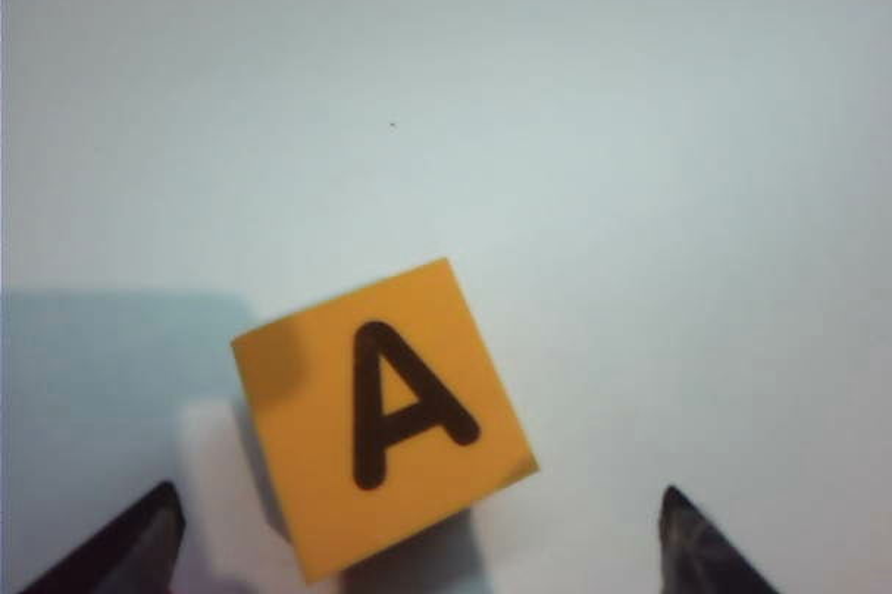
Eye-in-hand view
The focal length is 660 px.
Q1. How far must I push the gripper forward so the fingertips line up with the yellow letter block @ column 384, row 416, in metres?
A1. 0.036 metres

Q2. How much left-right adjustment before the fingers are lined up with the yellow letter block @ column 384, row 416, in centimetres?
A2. Left: 1.1 centimetres

